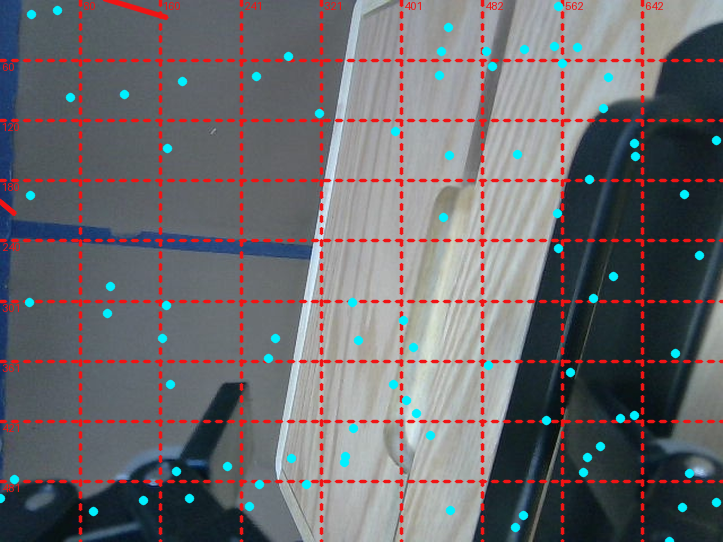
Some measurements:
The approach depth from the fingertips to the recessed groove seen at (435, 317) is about 2.6 inches.
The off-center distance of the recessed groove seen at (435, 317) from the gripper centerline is 0.6 inches to the right.
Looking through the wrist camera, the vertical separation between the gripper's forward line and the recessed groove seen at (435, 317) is 0.2 inches up.
